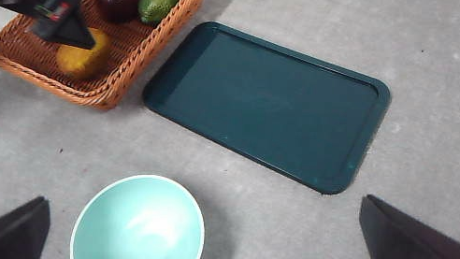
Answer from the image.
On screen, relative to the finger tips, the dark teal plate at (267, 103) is higher.
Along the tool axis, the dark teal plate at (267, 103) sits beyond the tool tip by 36.8 cm.
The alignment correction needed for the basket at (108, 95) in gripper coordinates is 10.6 cm left and 8.4 cm down.
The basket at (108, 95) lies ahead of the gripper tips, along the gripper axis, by 33.6 cm.
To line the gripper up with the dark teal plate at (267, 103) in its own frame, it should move 7.6 cm right and 10.5 cm down.
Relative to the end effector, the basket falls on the left.
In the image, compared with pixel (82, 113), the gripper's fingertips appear lower.
